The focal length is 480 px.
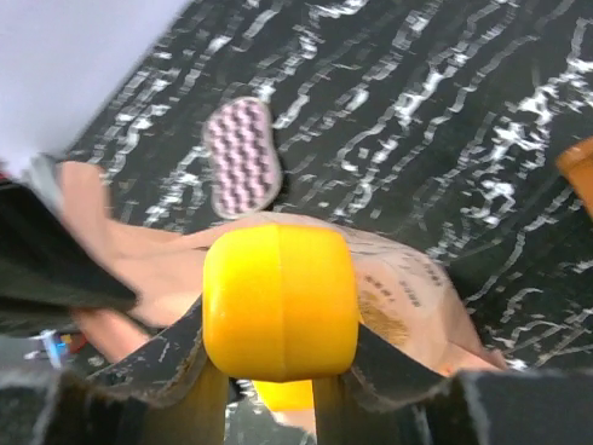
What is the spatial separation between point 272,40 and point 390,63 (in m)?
0.17

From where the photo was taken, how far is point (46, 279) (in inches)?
7.75

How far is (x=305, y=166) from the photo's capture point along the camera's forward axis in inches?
21.11

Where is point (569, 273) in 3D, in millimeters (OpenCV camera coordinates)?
(222, 42, 391)

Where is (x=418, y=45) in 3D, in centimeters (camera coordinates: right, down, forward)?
(12.9, -18.8, 51.0)

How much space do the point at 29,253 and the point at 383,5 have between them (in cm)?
48.1

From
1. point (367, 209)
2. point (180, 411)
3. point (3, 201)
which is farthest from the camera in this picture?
point (367, 209)

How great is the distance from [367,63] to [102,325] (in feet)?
1.41

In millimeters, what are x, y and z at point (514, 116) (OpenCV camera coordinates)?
(201, -97, 444)

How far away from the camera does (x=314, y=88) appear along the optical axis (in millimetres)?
559

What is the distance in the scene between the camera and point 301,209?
1.719ft

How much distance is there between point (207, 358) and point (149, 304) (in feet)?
0.48

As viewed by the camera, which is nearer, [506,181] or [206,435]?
[206,435]

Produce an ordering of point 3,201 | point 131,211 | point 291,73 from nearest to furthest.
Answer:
point 3,201 < point 291,73 < point 131,211

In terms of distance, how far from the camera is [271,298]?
0.260 ft

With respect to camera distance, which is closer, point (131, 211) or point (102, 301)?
point (102, 301)

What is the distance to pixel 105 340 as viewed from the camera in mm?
201

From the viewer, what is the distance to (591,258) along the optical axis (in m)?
0.39

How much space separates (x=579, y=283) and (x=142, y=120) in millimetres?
582

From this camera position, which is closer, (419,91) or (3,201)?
(3,201)

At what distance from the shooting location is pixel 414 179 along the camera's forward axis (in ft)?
1.55

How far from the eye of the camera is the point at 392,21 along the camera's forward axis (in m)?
0.53

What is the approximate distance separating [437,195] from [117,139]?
19.01 inches
